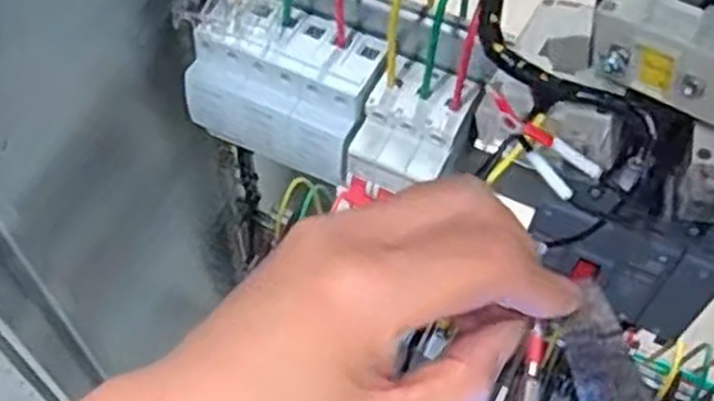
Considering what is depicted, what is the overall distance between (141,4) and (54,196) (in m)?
0.14

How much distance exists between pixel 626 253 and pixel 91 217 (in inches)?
14.07

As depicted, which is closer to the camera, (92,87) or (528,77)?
(528,77)

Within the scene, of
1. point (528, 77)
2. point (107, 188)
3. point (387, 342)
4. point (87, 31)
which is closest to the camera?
point (387, 342)

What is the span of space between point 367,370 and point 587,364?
0.07m

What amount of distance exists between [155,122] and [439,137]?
0.23 meters

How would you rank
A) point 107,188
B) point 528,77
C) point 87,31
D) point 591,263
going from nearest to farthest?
1. point 528,77
2. point 591,263
3. point 87,31
4. point 107,188

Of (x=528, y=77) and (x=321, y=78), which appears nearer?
(x=528, y=77)

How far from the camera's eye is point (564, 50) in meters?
0.41

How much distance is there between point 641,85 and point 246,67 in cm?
22.7

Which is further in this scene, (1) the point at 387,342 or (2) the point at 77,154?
(2) the point at 77,154

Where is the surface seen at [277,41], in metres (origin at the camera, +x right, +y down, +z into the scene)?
(-0.047, -0.093, 0.481)

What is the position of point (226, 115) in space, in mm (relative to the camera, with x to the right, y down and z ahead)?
(-81, -52, 505)

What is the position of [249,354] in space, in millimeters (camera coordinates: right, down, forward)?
(-32, 45, 240)

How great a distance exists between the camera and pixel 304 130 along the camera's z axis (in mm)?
486

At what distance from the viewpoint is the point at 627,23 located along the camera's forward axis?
34.4 cm

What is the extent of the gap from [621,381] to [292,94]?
28.4cm

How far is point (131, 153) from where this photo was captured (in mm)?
582

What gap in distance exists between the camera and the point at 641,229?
42.2 cm

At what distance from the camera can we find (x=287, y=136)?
1.614ft

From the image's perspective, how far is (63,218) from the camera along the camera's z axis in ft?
1.80

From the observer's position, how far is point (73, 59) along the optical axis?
496 mm

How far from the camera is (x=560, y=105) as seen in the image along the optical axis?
377 millimetres
